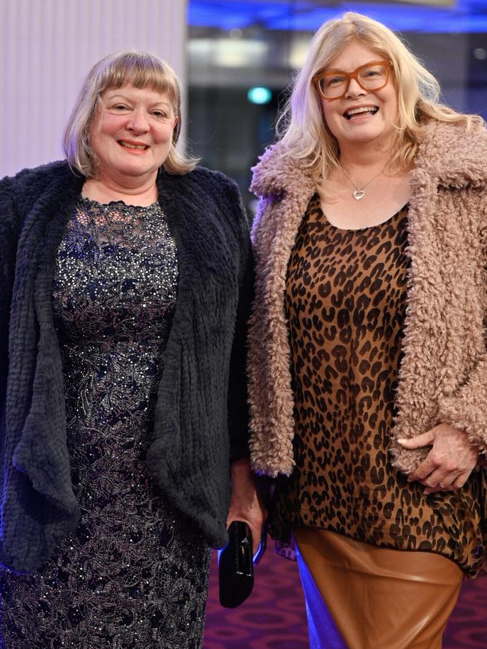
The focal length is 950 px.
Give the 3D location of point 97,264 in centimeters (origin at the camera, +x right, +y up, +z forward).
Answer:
(-30, 12, 196)

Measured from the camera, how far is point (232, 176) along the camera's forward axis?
9191mm

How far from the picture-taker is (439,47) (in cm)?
863

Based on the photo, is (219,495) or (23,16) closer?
(219,495)

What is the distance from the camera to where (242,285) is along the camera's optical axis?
2228mm

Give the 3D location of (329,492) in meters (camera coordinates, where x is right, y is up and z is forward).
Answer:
(0.19, -0.37, 2.10)

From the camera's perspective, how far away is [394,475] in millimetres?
2018

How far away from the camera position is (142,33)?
3.98 meters

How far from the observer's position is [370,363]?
2031 mm

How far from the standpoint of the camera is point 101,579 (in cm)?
198

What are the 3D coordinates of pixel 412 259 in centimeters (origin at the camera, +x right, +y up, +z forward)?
(35, 13, 198)

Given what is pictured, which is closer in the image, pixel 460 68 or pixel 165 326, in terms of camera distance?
pixel 165 326

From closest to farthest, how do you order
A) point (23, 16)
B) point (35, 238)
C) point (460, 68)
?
point (35, 238) → point (23, 16) → point (460, 68)

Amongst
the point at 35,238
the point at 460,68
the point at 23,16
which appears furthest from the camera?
the point at 460,68

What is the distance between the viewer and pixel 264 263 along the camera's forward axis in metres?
2.20

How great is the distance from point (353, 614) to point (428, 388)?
1.75 feet

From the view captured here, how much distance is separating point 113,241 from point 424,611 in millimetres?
1010

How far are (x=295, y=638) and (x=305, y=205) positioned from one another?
1.71 meters

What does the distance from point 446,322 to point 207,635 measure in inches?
70.1

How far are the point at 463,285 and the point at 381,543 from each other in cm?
57

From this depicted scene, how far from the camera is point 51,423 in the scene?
1.89m

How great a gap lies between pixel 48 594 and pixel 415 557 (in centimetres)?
77

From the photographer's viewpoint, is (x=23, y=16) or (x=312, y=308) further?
(x=23, y=16)
